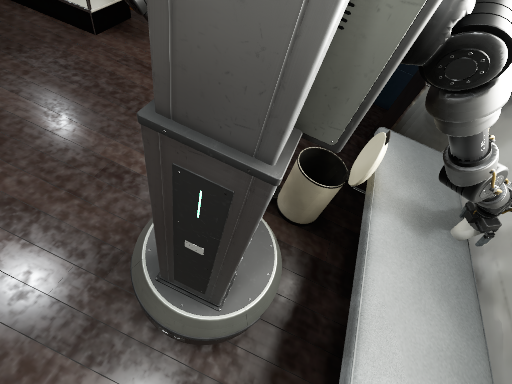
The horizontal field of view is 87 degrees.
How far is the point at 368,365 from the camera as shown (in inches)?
26.78

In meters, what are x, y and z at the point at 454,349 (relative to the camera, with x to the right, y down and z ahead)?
(0.561, 0.445, 0.756)

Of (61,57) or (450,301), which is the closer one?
(450,301)

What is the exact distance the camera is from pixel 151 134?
1.232 feet

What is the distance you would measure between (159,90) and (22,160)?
136.1 cm

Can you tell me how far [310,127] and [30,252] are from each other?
1.20 metres

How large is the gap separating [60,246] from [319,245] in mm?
1158

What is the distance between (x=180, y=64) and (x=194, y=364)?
3.323 ft

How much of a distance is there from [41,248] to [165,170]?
990 millimetres

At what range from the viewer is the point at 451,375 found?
2.340 ft

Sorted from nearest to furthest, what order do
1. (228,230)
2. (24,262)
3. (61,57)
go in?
1. (228,230)
2. (24,262)
3. (61,57)

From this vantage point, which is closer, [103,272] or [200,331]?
[200,331]

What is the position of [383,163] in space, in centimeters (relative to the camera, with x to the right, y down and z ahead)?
(57.3, -12.8, 120.3)

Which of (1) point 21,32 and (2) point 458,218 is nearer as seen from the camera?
(2) point 458,218

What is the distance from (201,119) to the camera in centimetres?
34.3

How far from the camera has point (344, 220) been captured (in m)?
1.52

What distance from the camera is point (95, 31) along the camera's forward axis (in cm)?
200.9

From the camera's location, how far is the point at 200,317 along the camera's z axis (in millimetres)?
820

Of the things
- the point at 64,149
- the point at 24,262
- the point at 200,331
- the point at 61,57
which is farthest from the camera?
the point at 61,57

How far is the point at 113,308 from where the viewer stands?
3.279 ft

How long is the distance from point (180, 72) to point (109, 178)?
1204mm

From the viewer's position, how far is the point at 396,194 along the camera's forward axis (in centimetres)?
108.7

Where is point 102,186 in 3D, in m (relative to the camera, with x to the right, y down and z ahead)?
(-0.739, -0.026, 1.288)
